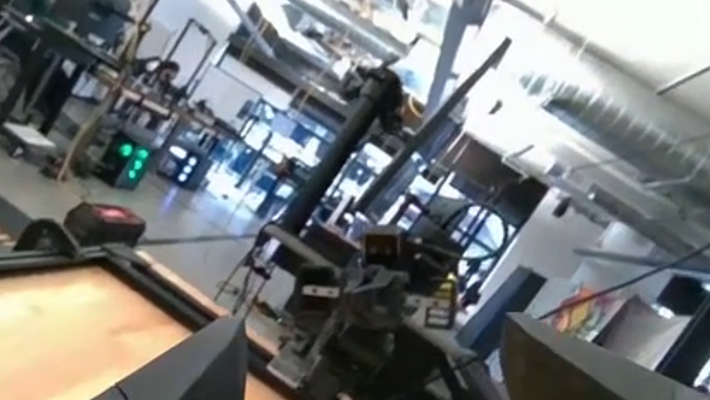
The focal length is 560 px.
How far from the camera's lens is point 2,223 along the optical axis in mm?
2860

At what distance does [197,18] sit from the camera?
5403 mm

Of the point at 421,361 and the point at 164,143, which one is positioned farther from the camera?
the point at 164,143

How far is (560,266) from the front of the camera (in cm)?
528.0

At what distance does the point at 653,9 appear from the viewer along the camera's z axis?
4.13m

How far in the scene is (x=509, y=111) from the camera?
544.8 centimetres

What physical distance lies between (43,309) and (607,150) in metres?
5.36

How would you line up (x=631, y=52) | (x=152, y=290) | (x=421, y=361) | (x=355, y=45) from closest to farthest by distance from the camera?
(x=152, y=290)
(x=421, y=361)
(x=631, y=52)
(x=355, y=45)

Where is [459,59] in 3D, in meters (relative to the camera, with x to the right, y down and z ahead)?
(0.918, -1.244, 5.192)

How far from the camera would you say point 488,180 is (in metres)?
5.35

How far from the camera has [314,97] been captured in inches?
221.77

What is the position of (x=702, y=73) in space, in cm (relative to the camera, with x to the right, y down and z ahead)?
(259.3, -93.8, 444.4)

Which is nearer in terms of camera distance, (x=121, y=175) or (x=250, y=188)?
(x=121, y=175)

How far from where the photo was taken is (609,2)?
4.29 meters

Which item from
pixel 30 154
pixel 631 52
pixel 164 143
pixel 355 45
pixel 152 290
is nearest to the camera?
pixel 152 290

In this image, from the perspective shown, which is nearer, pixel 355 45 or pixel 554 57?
pixel 554 57

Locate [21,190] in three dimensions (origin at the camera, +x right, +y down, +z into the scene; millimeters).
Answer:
(-2171, -65, 3491)

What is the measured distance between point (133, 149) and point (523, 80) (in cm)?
339.9

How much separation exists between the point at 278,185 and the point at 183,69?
4.645 ft

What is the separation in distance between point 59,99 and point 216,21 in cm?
164.9

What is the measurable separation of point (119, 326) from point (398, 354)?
595 millimetres

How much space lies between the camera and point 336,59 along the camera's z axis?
5.73 metres

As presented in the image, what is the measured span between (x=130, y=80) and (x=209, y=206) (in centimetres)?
135.9
